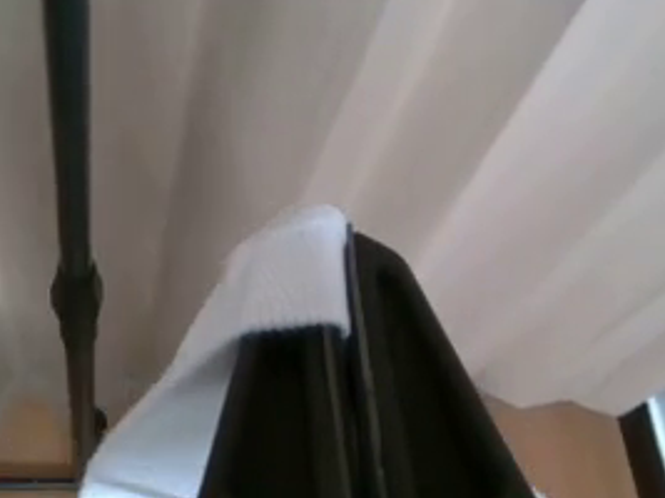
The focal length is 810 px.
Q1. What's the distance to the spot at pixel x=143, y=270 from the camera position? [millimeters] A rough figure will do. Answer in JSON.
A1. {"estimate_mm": 1020}

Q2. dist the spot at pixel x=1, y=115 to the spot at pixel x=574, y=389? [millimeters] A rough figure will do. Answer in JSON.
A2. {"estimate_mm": 1133}

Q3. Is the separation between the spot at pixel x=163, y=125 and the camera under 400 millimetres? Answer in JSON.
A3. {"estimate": false}

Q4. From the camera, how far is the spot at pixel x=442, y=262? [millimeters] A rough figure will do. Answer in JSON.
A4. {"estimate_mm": 950}

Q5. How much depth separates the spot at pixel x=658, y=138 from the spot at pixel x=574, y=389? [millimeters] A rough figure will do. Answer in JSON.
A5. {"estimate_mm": 700}

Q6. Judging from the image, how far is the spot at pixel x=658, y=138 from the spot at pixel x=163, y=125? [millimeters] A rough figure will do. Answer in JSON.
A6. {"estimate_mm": 467}

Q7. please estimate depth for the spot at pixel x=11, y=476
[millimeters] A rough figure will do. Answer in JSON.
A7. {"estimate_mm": 1224}

